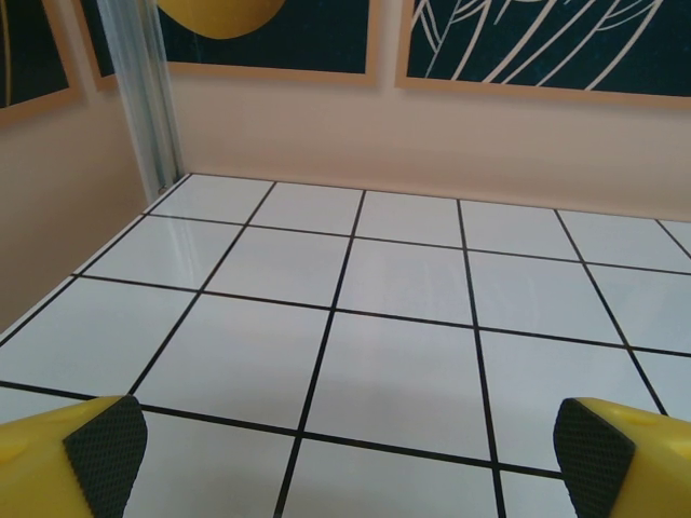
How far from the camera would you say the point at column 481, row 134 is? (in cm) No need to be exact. The depth is 45 centimeters.
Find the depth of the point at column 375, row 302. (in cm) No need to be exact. The camera is 31 centimeters from the point at column 375, row 302.
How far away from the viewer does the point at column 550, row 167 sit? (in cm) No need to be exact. Looks like 45 centimeters.
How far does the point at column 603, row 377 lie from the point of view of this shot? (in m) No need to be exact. Estimated at 0.26 meters.
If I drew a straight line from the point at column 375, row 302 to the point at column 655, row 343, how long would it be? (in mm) About 191 millimeters.
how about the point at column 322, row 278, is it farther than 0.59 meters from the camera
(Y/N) N
